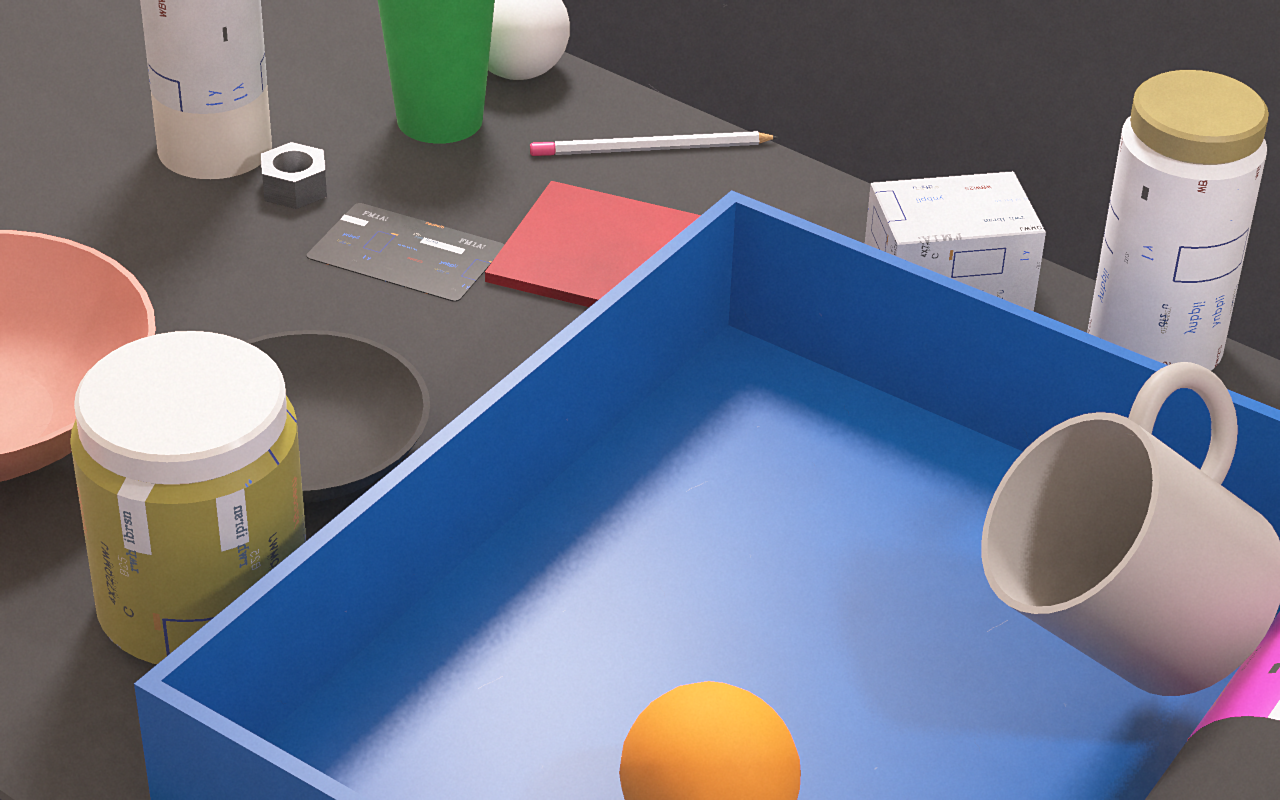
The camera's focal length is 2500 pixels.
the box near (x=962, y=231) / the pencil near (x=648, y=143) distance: 20.9cm
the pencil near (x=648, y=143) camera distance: 132.7cm
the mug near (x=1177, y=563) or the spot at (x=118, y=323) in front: The mug near (x=1177, y=563)
